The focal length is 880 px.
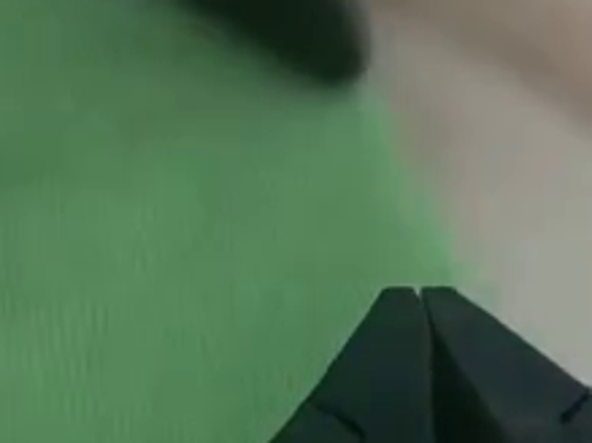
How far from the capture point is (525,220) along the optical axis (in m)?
0.169

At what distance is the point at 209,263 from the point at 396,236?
3.7cm

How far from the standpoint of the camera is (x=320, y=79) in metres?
0.198

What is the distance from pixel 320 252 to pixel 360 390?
96mm

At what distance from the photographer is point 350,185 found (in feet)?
0.592

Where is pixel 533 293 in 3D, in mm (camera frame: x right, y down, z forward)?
(44, 13, 160)

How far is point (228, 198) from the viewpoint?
183 millimetres

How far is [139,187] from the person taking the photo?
0.189 m

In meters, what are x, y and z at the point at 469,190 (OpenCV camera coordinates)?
(0.035, -0.006, 0.176)

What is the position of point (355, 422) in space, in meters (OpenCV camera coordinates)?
(0.005, 0.016, 0.070)

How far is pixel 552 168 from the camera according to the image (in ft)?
0.577

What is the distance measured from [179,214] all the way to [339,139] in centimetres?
3.7

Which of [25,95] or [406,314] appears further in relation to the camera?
[25,95]

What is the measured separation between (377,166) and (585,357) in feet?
0.190

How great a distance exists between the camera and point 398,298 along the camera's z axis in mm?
101

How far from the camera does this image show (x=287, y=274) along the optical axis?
0.170 meters

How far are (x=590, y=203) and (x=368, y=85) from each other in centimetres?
5.8

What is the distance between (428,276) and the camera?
0.165 m

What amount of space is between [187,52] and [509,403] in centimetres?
15.4

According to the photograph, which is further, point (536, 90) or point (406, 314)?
point (536, 90)
